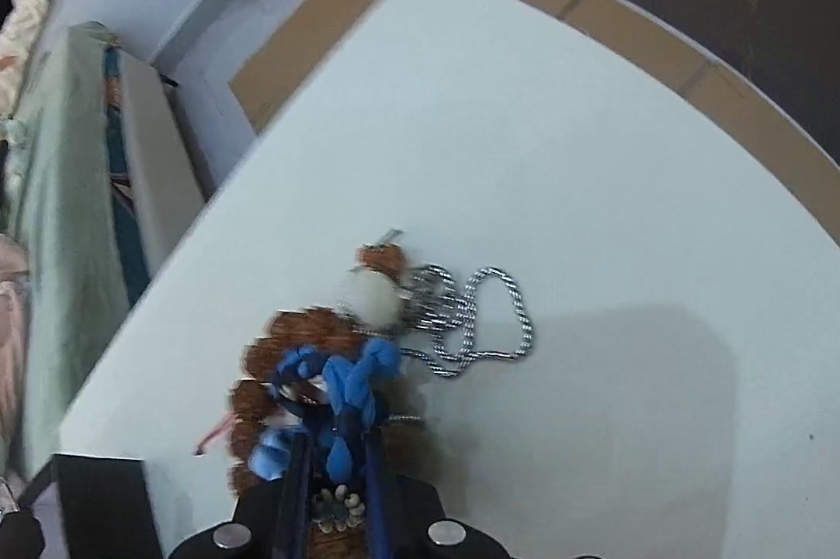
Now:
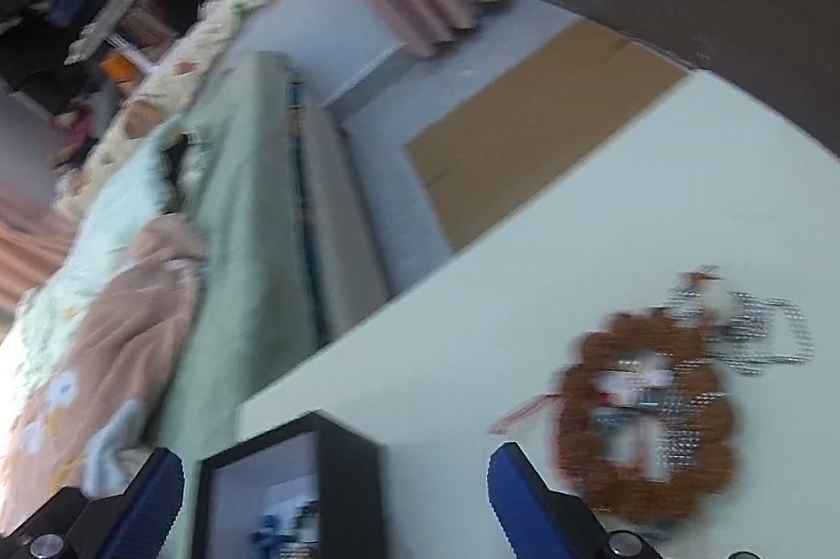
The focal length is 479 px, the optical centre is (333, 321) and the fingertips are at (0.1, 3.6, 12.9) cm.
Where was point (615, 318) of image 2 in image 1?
[276, 321]
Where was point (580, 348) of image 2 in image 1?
[247, 360]
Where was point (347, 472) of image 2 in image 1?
[106, 498]
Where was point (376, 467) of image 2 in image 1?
[141, 479]
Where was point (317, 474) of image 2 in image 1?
[63, 519]
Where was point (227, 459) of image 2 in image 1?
[28, 500]
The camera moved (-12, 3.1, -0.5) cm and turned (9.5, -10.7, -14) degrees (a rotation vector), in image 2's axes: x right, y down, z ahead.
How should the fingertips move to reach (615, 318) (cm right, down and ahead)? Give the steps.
In image 1: (276, 321)
Lens distortion: too large to triangulate
Estimated depth ≈ 18.9 cm
Right of the camera ≈ 12.7 cm
Down from the camera ≈ -0.1 cm
From the fingertips = (right, down, depth) - fingertips = (12.7, -0.1, 18.9) - (0.1, 3.6, 12.9) = (12.6, -3.7, 6.0) cm
Would closing now pinch that exact spot? no
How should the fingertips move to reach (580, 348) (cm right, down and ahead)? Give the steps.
In image 1: (247, 360)
Lens distortion: too large to triangulate
Estimated depth ≈ 19.7 cm
Right of the camera ≈ 11.3 cm
Down from the camera ≈ 1.3 cm
From the fingertips = (right, down, depth) - fingertips = (11.3, 1.3, 19.7) - (0.1, 3.6, 12.9) = (11.2, -2.3, 6.8) cm
Would closing now pinch that exact spot? no
